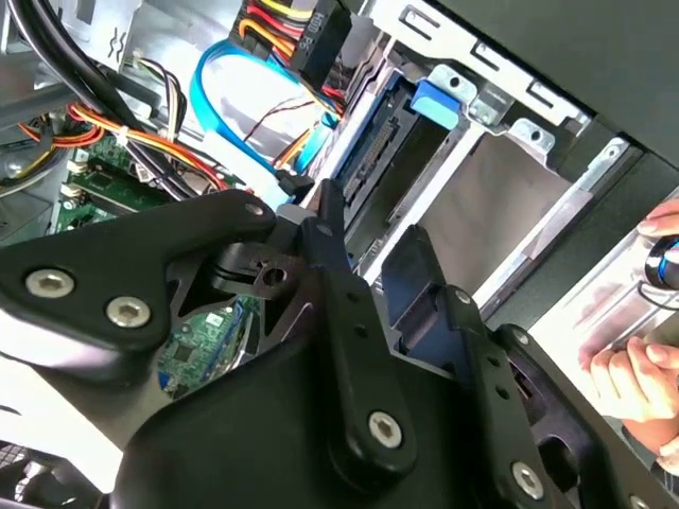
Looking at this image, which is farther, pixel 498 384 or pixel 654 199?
pixel 654 199

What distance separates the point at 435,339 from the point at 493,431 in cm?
3.8

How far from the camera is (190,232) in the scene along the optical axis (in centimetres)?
8.9

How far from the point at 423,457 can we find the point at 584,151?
0.119 metres

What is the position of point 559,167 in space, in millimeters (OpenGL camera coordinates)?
(76, 29, -144)

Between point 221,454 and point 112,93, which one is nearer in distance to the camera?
point 221,454

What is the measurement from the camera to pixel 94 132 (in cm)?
26.1

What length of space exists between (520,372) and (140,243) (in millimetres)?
98

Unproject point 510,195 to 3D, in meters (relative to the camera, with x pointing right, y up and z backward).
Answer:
(0.088, 0.029, -0.213)

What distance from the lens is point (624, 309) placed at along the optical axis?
383mm

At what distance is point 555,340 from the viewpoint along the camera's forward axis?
1.332ft

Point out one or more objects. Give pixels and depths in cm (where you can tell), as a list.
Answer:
- blue cable [198, 91]
- disk [384, 143]: 15.6 cm

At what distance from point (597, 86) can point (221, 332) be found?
340 mm

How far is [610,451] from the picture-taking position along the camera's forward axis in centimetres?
8.8

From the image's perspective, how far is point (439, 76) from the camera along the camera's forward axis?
13.7 cm

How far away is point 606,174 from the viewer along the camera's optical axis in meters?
0.143

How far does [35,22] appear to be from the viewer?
16.1 centimetres
